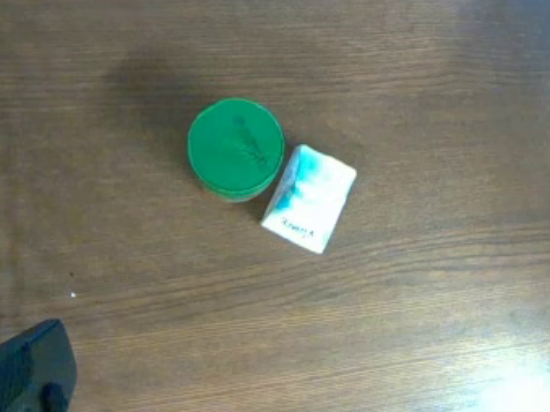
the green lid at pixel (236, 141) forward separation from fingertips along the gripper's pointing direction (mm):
261
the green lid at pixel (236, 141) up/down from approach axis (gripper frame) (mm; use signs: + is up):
-76
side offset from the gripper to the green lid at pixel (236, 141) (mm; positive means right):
-69
